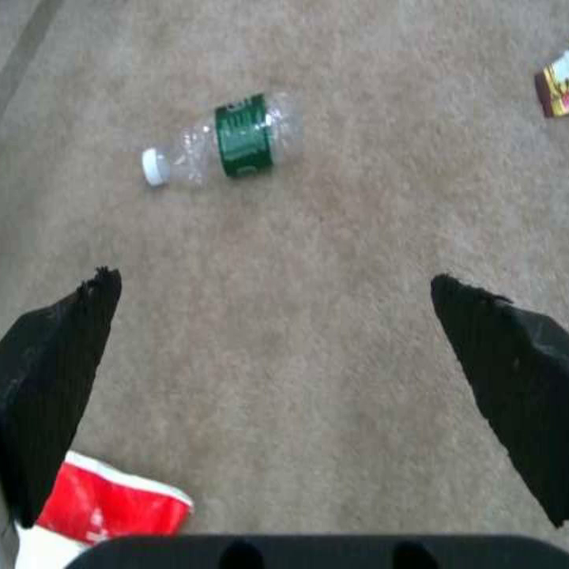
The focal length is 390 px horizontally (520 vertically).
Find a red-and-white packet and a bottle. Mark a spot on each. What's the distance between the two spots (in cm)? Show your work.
Red-and-white packet: pixel (96, 503), depth ≈ 30.0 cm
Bottle: pixel (250, 135), depth ≈ 40.2 cm
Difference in the image plane ≈ 27.4 cm
Depth difference = 40.2 − 30.0 = 10.2 cm
Total distance = √(difference in the image plane² + depth difference²) = √(27.4² + 10.2²) = 29.2 cm
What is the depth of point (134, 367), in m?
0.375
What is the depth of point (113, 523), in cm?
29.2
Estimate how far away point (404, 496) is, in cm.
29.9
